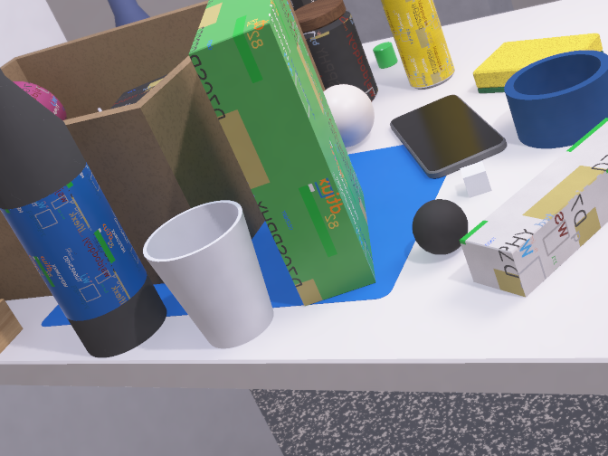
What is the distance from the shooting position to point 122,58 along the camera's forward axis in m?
1.069

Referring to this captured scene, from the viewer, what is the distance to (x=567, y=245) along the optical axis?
24.58 inches

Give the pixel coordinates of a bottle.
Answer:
(50, 197)

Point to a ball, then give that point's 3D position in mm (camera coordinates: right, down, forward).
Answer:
[350, 112], at (47, -116, 901)

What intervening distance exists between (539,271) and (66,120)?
0.419 meters

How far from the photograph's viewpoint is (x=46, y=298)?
2.968ft

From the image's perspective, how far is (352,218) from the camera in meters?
0.685

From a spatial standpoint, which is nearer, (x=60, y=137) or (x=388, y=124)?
(x=60, y=137)

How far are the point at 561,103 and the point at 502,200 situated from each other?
99 mm

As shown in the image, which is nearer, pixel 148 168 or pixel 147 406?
pixel 148 168

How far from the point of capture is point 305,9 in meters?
1.010

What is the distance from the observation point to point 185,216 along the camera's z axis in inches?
28.01

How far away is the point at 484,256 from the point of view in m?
0.617

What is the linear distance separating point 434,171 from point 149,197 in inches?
9.94

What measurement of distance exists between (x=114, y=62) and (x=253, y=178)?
492mm

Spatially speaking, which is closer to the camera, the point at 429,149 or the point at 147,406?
the point at 429,149

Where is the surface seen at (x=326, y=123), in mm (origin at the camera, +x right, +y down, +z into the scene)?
(18, -85, 729)

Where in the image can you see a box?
[565, 205]

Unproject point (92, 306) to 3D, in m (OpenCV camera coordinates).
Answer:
(-0.171, 0.063, 0.728)

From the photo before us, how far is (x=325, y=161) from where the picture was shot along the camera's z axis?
64.7cm
